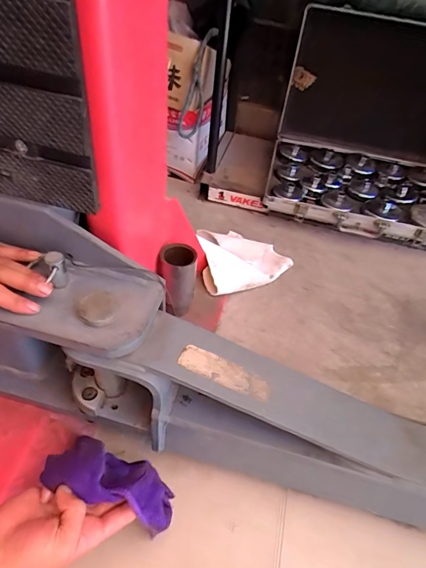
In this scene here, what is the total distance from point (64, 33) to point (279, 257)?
0.637m

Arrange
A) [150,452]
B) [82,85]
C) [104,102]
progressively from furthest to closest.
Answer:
[150,452]
[104,102]
[82,85]

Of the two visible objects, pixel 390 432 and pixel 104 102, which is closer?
pixel 104 102

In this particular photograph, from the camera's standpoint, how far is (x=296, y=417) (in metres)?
0.432

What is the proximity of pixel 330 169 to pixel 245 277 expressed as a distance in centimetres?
45.0

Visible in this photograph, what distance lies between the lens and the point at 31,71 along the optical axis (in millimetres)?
335

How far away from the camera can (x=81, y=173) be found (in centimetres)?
38.9

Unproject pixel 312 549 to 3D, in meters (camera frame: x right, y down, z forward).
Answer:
(0.124, 0.330, 0.465)

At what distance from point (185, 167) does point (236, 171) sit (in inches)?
5.40

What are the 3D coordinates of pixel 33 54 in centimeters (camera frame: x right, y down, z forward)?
(-14.5, -18.5, 32.6)

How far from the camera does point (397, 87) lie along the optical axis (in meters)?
1.189

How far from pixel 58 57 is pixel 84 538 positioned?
0.445 metres

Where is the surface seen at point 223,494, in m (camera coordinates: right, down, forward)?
(0.014, 0.284, 0.507)

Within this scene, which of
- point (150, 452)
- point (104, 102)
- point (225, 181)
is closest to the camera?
point (104, 102)

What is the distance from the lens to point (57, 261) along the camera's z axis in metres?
0.429

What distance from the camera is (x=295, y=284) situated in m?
0.828

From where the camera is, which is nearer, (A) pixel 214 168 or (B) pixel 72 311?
(B) pixel 72 311

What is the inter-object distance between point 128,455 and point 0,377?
0.209m

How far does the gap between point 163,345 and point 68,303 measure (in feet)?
0.383

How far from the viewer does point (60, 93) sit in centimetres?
34.2

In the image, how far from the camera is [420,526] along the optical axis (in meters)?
0.479

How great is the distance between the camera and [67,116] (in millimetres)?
354
